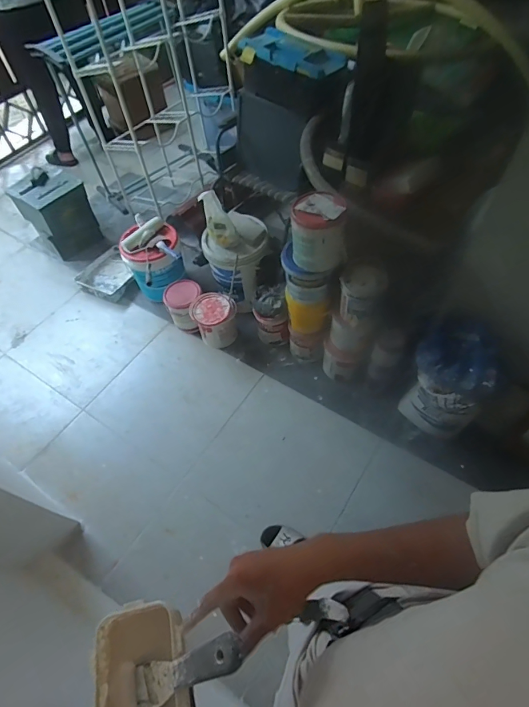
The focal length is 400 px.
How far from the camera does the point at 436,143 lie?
1442 millimetres

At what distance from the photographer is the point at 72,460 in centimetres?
167.6

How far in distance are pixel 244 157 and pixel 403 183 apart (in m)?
0.901

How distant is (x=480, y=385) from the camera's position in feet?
4.304

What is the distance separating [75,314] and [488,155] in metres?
1.986

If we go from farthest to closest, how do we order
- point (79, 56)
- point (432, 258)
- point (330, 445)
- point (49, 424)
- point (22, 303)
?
point (22, 303), point (79, 56), point (49, 424), point (330, 445), point (432, 258)

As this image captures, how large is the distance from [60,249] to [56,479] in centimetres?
132.5

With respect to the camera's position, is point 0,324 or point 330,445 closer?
point 330,445

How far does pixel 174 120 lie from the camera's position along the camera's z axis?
99.00 inches

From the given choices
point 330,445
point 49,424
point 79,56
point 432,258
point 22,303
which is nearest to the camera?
point 432,258

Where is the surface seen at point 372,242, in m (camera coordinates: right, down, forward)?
(0.372, -0.380, 1.386)

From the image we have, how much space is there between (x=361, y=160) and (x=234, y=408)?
3.518 ft

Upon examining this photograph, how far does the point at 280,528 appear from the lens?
56.00 inches

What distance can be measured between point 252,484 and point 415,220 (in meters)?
1.153

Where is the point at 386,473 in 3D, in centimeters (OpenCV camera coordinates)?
(45.6, 45.1, 147.9)

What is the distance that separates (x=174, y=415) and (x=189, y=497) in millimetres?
386

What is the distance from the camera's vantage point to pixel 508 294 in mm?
1444

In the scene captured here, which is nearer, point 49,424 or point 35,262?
point 49,424

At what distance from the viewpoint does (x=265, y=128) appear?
6.075 feet

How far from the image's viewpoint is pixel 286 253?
146.4 centimetres

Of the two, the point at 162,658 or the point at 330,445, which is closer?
the point at 162,658

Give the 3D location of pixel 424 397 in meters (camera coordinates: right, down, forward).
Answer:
(0.597, 0.167, 1.484)

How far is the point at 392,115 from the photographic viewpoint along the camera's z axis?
1.405m
